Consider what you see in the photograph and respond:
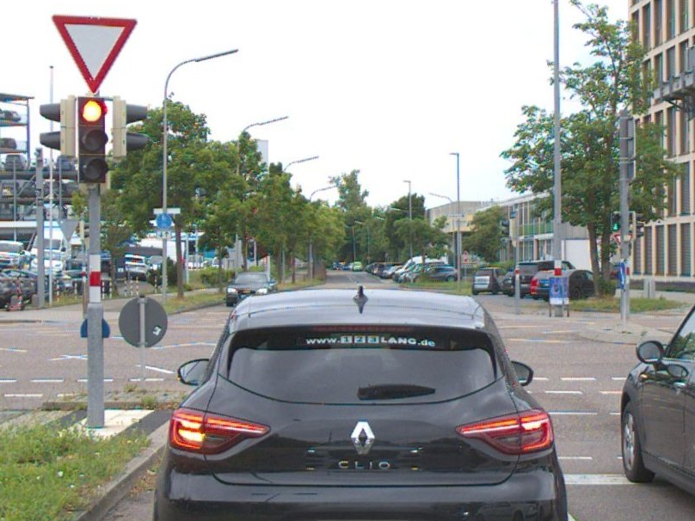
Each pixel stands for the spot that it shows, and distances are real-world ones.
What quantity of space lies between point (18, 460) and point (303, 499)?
5.84 meters

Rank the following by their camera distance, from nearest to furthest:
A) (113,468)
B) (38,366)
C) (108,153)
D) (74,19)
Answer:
(113,468), (74,19), (38,366), (108,153)

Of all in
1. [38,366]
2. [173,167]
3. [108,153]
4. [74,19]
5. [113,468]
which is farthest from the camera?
[108,153]

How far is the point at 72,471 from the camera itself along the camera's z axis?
919cm

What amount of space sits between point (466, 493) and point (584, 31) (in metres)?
53.9

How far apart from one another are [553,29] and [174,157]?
16715 millimetres

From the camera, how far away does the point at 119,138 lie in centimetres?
5584

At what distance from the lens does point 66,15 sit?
13.6m

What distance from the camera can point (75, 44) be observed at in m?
13.7

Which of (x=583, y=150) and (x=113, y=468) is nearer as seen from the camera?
(x=113, y=468)

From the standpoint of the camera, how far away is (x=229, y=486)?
5.33 m

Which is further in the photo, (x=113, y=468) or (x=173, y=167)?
(x=173, y=167)

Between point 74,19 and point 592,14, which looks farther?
point 592,14

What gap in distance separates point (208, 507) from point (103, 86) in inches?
358

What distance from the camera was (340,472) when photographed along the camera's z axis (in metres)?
5.10

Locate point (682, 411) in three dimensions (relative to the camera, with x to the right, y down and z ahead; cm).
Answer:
(189, 81, 780)

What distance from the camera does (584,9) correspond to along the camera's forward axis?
5721cm

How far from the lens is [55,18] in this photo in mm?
13605

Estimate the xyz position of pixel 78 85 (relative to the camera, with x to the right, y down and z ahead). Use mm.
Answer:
(-3011, -1870, 15680)

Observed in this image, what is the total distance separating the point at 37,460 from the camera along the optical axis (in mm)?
10530

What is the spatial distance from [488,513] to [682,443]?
4.10 meters

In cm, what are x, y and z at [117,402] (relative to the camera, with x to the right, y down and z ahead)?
(-262, 155, 1587)

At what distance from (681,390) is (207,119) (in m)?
49.5
